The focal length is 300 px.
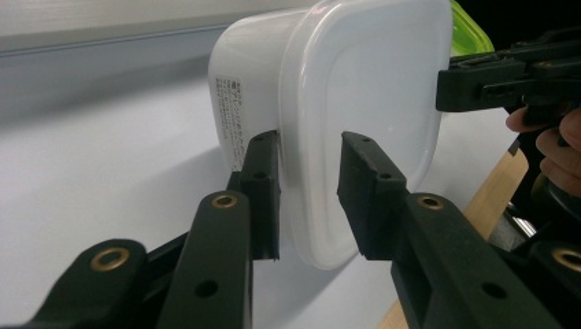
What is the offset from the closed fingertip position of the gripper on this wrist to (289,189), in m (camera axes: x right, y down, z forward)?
(-0.010, 0.008, 0.002)

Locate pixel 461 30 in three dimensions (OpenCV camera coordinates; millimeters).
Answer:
(191, -150, 331)

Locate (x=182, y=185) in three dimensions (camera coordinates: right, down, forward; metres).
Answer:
(-0.061, 0.012, 0.170)

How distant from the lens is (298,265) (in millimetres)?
179

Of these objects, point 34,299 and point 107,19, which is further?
point 107,19

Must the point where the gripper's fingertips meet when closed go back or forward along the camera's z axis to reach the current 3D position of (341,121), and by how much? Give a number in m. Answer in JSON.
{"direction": "forward", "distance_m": 0.024}

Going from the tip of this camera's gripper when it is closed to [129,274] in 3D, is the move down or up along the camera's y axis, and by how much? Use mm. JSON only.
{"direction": "down", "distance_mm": 18}

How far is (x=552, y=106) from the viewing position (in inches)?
7.16

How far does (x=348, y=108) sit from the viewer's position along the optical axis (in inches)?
5.40

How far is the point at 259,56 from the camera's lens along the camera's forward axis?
0.115 m

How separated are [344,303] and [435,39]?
16.0 cm

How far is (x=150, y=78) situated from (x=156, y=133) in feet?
0.136

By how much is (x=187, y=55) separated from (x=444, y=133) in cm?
27.4

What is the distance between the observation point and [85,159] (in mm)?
153

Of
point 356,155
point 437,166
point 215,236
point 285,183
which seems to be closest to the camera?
point 215,236

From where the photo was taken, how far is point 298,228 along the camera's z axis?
11.8cm

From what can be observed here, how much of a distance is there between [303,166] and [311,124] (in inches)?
0.61

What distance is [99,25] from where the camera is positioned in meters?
0.174

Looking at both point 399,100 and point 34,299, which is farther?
point 399,100

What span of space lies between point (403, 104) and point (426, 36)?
1.45 inches

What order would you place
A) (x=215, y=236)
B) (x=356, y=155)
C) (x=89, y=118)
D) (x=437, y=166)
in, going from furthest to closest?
(x=437, y=166), (x=89, y=118), (x=356, y=155), (x=215, y=236)

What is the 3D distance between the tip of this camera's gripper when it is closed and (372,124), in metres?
0.059

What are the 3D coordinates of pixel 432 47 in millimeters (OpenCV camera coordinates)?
(77, -64, 160)

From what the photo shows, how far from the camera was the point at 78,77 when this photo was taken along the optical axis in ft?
0.560

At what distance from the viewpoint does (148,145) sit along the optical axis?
17.1cm

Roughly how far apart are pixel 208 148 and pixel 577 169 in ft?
0.765

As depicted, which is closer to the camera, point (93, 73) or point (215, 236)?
point (215, 236)
